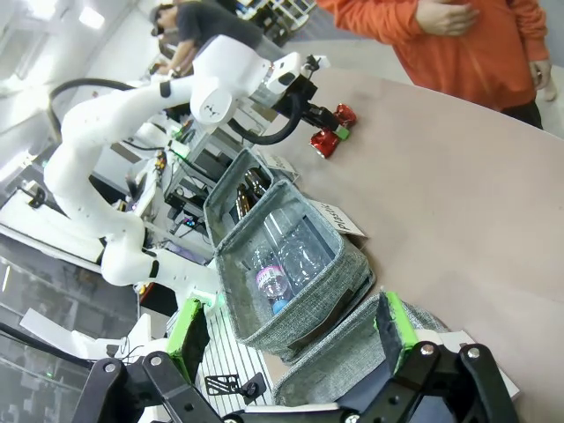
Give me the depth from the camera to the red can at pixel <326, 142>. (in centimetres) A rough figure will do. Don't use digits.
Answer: sixty-nine centimetres
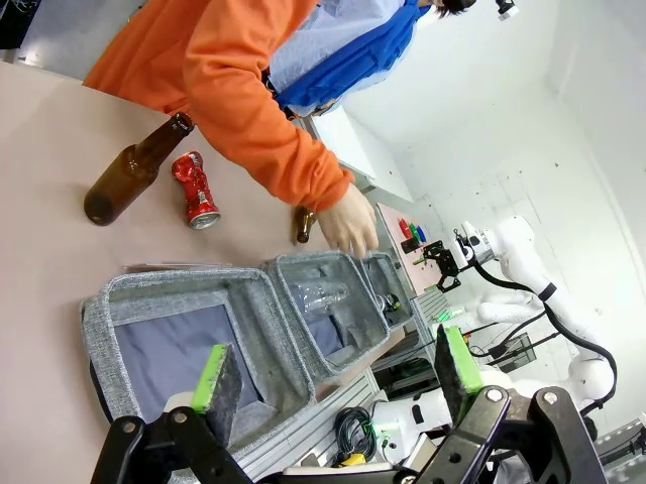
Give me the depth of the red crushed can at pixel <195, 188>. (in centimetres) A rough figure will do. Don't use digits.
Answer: fifty-six centimetres
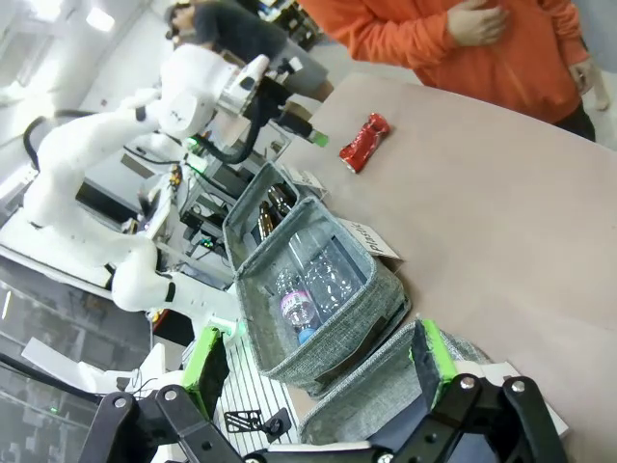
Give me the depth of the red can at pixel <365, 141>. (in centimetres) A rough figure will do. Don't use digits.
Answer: sixty-nine centimetres
